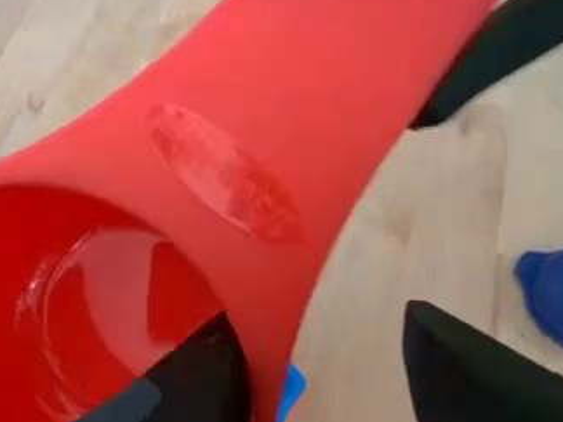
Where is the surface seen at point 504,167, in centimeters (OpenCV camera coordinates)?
(12.7, -2.5, 32.4)

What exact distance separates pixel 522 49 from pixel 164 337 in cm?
9.3

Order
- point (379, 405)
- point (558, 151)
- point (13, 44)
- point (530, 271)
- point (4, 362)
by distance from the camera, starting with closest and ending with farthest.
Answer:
point (4, 362) → point (379, 405) → point (530, 271) → point (558, 151) → point (13, 44)

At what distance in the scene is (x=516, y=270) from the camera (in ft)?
0.962

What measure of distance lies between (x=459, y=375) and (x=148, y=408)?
0.141ft

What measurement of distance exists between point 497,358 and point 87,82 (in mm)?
337

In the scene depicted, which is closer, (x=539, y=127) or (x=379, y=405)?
(x=379, y=405)

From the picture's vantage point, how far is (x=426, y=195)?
31.7 centimetres

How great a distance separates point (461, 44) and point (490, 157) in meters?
0.262

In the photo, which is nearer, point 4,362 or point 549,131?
point 4,362

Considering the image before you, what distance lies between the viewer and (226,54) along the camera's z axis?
77 millimetres

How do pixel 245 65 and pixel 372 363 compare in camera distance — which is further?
pixel 372 363

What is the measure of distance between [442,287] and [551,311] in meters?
0.053

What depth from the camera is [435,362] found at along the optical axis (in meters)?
0.087

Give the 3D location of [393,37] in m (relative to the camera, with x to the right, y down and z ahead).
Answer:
(0.015, -0.024, 0.079)

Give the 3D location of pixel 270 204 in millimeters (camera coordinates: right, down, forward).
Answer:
(-2, -1, 79)

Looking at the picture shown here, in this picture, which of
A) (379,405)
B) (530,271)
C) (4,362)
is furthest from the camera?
(530,271)

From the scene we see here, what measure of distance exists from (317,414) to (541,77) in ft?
0.813

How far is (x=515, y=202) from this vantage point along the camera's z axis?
1.027 ft

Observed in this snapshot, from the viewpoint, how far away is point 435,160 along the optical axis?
327 mm

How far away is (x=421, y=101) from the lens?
0.080 metres

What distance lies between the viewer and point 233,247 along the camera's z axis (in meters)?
0.079

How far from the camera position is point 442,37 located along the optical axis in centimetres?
8.1
